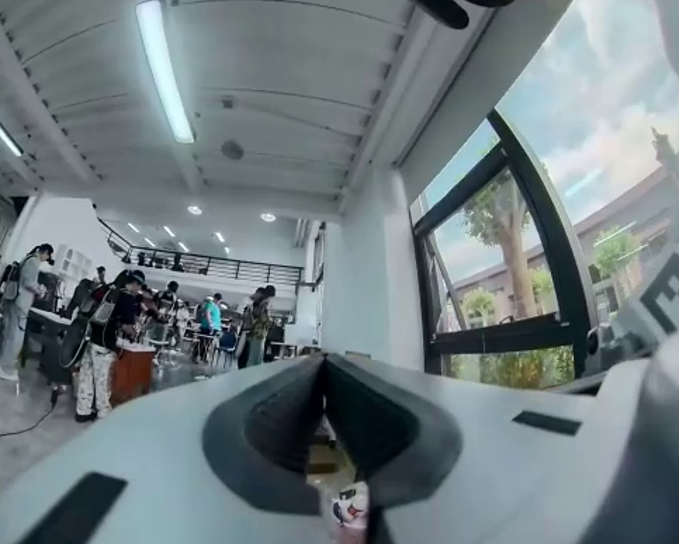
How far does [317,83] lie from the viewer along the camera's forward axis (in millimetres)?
1288

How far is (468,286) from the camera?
3.848ft

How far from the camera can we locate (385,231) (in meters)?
1.518

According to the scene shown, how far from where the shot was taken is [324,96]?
4.590 feet

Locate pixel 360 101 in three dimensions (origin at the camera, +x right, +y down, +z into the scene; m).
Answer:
(0.200, -1.407, 1.455)

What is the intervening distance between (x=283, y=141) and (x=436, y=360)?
226.7 cm

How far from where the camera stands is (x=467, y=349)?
40.20 inches

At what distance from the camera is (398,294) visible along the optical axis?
54.41 inches

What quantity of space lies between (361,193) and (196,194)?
2.078m

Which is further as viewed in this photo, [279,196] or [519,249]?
[279,196]

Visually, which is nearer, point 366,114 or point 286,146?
point 366,114

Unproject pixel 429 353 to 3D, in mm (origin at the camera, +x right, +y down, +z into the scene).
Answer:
(573, 524, 1289)

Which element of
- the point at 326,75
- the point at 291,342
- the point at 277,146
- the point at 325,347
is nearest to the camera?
the point at 326,75

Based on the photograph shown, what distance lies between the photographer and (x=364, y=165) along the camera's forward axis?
1930mm

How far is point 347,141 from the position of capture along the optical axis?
1864 millimetres

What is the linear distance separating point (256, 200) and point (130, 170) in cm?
192.0

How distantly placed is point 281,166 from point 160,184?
1.763m

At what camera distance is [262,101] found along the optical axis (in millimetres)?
1395

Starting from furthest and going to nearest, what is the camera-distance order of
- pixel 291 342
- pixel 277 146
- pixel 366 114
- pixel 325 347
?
pixel 325 347, pixel 291 342, pixel 277 146, pixel 366 114

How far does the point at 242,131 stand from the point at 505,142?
208.7 cm

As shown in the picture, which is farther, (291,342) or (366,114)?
(291,342)

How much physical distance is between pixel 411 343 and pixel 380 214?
0.953m

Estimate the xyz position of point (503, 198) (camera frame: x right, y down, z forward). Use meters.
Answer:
(0.836, -0.348, 0.900)
